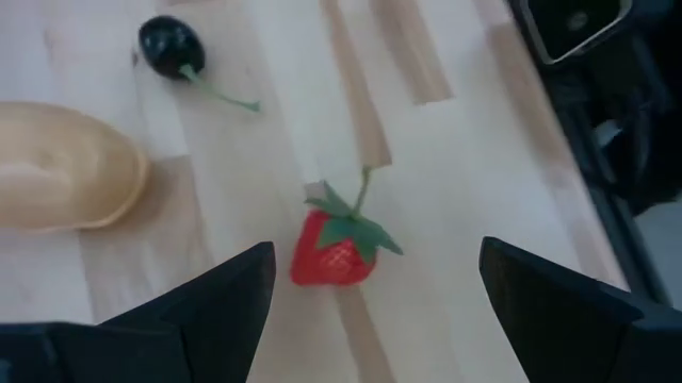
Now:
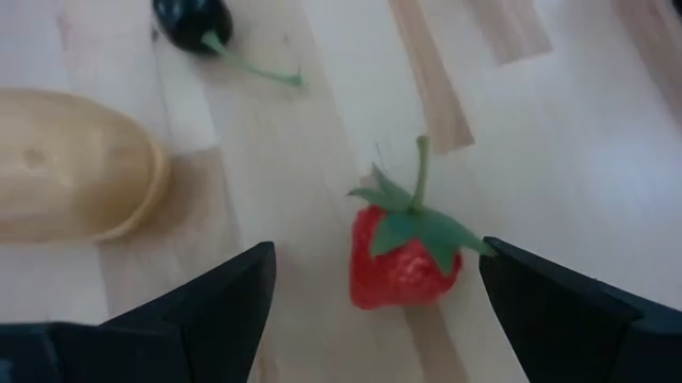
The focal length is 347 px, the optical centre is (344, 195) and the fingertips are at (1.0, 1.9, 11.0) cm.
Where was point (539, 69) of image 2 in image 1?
[445, 111]
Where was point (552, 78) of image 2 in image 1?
[453, 118]
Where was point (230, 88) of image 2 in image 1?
[200, 109]
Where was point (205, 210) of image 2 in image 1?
[177, 206]
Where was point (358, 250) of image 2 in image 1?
[304, 243]
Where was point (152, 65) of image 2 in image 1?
[133, 85]
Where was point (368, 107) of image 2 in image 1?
[312, 131]
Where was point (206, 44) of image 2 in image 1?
[182, 73]
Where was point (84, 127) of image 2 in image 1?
[82, 137]
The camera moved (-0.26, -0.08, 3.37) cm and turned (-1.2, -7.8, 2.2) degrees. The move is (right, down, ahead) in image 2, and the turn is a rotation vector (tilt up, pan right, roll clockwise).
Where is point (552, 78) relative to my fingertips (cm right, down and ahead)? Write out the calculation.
In image 1: (453, 118)
Lens distortion: small
Corrected for the turn = (453, 118) rotated by (1.2, 7.8, -2.2) degrees = (505, 101)
Shift in x = 505 - 552 = -47 px
Pixels from centre = 505 - 344 = 161 px
Depth = (focal length × move right - pixels from centre × move ahead) / shift = (347 × (-0.26) - 161 × 3.37) / (-47) = (-90.22 - 542.57) / (-47) = -632.79 / (-47) = 13.5 cm
Right of the camera = (x - centre x) × depth / focal length = (552 - 344) × 13.5 / 347 = 8.1 cm
Down from the camera = (y - centre y) × depth / focal length = (78 - 195) × 13.5 / 347 = -4.6 cm
Offset = (right, down, depth) - fingertips = (8.1, -4.6, 13.5) - (1.0, 1.9, 11.0) = (7.1, -6.5, 2.5) cm
Between the fingers? no
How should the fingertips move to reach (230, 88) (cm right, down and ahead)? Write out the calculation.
In image 1: (200, 109)
Lens distortion: small
Corrected for the turn = (200, 109) rotated by (1.2, 7.8, -2.2) degrees = (249, 110)
Shift in y = 110 - 88 = 22 px
Pixels from centre = 110 - 195 = -85 px
Depth = (focal length × move down - pixels from centre × move ahead) / shift = (347 × (-0.08) - (-85) × 3.37) / 22 = (-27.76 - (-286.45)) / 22 = 258.69 / 22 = 11.8 cm
Right of the camera = (x - centre x) × depth / focal length = (230 - 344) × 11.8 / 347 = -3.9 cm
Down from the camera = (y - centre y) × depth / focal length = (88 - 195) × 11.8 / 347 = -3.6 cm
Offset = (right, down, depth) - fingertips = (-3.9, -3.6, 11.8) - (1.0, 1.9, 11.0) = (-4.9, -5.5, 0.8) cm
Between the fingers? no
